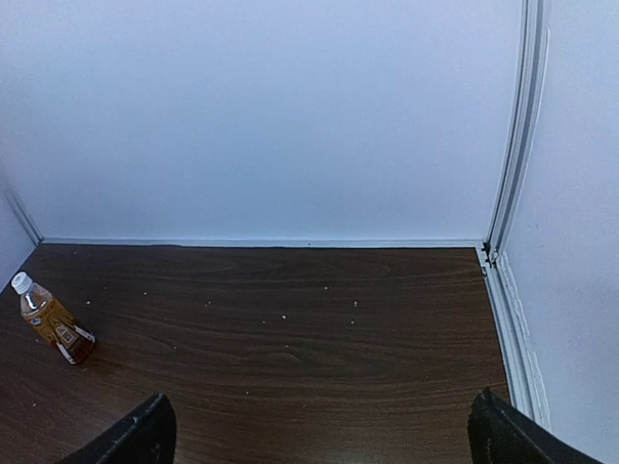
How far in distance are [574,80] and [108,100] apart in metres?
0.731

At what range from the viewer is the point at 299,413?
403 mm

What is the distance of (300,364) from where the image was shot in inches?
18.16

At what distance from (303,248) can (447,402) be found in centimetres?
37.4

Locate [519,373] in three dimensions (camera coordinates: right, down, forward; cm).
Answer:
(28.9, 19.6, 39.3)

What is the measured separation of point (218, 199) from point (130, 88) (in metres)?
0.268

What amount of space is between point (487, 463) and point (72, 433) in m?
0.565

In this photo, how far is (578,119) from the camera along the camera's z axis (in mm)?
304

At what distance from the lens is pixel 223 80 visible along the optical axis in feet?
1.639

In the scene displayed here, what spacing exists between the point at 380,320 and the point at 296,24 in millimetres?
450

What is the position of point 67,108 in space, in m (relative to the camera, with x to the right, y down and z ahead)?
(-0.494, -0.252, 0.558)

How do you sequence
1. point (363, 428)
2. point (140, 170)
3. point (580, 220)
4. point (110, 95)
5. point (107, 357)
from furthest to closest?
point (140, 170), point (110, 95), point (107, 357), point (363, 428), point (580, 220)

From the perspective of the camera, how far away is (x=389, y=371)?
1.426 ft

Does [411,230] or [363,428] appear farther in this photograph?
[411,230]

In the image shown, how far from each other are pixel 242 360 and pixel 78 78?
589 mm

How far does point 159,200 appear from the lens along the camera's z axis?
0.670 meters

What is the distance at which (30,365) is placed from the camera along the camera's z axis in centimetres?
47.9

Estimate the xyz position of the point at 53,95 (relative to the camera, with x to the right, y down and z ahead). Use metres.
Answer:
(-0.526, -0.279, 0.542)

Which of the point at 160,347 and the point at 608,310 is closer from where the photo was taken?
the point at 608,310

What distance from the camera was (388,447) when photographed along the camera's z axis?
13.86 inches

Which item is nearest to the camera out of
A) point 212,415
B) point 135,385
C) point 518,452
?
point 518,452

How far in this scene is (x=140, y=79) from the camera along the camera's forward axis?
1.674ft

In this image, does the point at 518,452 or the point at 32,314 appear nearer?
the point at 518,452
